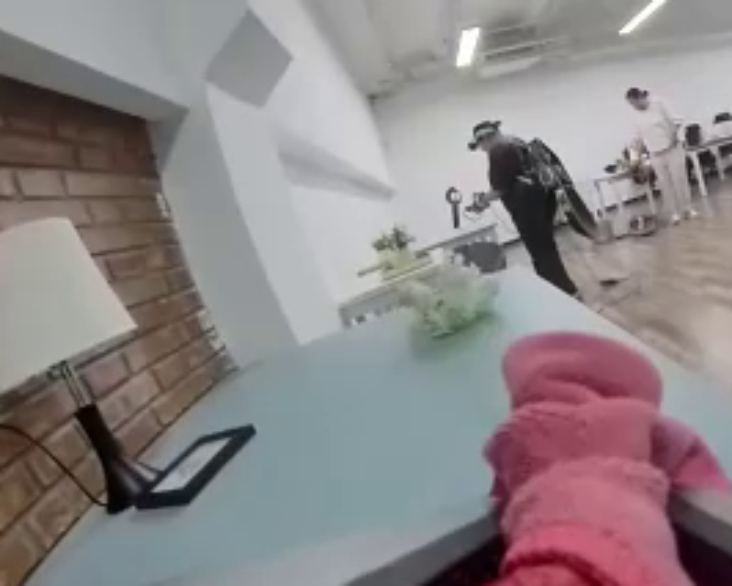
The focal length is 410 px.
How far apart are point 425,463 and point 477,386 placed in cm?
12.7

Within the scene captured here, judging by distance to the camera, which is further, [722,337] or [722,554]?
[722,337]

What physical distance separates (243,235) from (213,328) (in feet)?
0.81

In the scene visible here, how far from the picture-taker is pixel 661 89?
387.9 centimetres

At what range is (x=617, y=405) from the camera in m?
0.09

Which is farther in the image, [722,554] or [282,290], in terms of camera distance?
[282,290]

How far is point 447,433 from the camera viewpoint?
1.227 ft

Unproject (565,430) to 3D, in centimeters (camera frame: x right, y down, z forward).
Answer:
(4.6, 3.5, 9.0)

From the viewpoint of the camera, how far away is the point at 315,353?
37.22 inches

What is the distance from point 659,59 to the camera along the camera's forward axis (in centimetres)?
384.5

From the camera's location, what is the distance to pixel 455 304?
648 mm

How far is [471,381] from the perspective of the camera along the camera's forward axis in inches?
18.23

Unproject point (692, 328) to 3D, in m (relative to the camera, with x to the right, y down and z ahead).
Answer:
(1.531, 0.184, 1.571)

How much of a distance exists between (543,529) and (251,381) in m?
0.91

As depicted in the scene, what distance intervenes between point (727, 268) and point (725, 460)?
270.8 cm

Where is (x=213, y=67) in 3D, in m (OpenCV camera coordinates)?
(-0.429, -0.562, 1.086)

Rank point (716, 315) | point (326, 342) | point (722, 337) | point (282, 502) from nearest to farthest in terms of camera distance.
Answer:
point (282, 502) → point (326, 342) → point (722, 337) → point (716, 315)

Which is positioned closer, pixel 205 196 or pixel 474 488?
pixel 474 488

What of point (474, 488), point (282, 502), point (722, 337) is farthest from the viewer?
point (722, 337)

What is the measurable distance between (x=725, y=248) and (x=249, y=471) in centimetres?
327.6

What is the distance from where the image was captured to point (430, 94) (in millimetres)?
4934

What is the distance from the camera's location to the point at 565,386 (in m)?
0.10

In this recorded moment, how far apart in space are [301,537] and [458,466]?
0.448 feet
